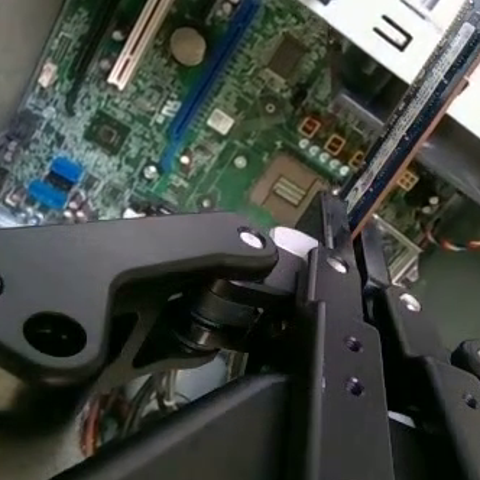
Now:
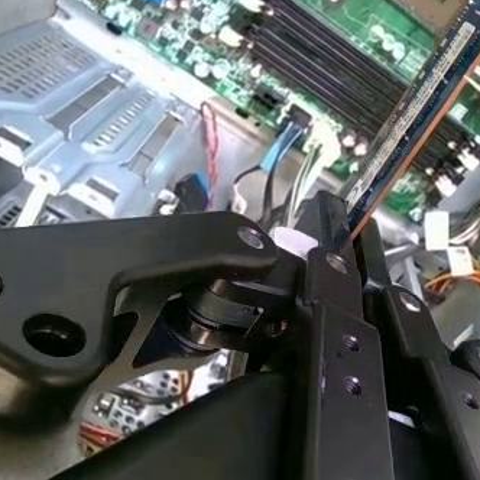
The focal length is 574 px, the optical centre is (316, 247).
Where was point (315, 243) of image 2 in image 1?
on the gripper
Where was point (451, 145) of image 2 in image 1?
hidden
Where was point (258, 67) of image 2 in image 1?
hidden
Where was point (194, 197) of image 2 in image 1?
hidden
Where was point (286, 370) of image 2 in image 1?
on the gripper
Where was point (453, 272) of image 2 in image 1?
hidden
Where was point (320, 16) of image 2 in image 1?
hidden
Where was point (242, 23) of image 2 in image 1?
hidden
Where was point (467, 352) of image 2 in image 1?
on the gripper
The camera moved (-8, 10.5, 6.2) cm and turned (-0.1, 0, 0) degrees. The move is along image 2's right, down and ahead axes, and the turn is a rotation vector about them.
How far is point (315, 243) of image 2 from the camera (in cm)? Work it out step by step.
Match in image 1: it moves with the camera, so can't triangulate
Depth by eye ≈ 12.9 cm
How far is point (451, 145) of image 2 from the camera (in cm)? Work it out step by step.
Match in image 1: hidden, so can't triangulate
Depth by eye ≈ 33.8 cm
